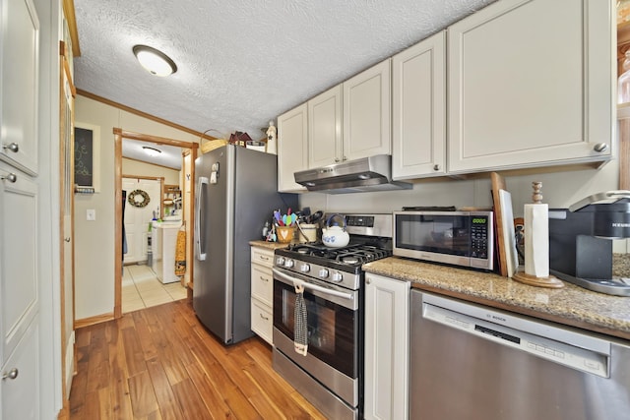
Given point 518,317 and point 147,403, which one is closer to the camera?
point 518,317

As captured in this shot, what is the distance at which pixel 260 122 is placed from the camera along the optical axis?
2.66 m

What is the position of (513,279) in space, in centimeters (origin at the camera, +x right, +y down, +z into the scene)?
(87, 31, 102)

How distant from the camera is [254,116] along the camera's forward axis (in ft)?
8.30

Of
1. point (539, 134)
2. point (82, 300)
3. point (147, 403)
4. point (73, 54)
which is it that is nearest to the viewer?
point (539, 134)

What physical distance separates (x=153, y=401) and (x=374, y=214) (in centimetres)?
194

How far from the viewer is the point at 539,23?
99 centimetres

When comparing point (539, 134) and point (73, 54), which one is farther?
point (73, 54)

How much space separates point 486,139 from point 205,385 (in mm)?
2282

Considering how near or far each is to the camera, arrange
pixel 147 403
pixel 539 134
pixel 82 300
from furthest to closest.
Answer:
pixel 82 300
pixel 147 403
pixel 539 134

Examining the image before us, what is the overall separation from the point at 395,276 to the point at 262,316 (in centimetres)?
136

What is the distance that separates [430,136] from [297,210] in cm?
158

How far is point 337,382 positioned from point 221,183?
1704mm

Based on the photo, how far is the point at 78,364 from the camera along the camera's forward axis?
180 cm

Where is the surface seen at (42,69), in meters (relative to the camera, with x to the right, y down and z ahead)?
(-1.32, -0.68, 1.12)

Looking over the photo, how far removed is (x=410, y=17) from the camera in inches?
49.2

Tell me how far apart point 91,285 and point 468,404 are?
3.39 meters

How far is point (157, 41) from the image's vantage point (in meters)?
1.67

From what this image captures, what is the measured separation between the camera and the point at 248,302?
6.97ft

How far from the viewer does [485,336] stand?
2.81 feet

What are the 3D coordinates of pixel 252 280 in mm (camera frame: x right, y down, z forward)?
(-574, 651, 2117)

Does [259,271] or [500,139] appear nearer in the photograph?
[500,139]

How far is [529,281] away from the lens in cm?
95
